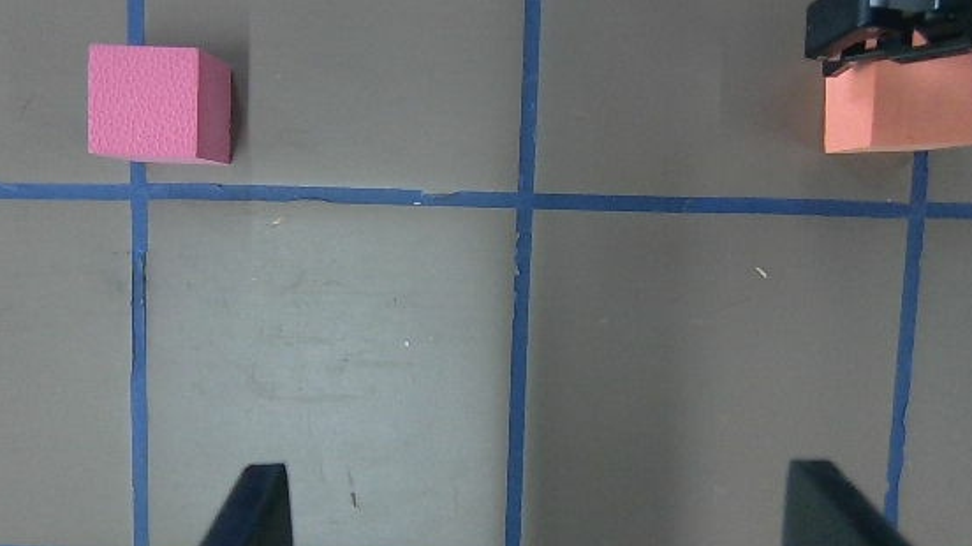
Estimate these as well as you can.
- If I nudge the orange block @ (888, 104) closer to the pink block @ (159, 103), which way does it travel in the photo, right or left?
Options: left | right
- left
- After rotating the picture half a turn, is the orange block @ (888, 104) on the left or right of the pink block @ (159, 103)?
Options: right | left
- left
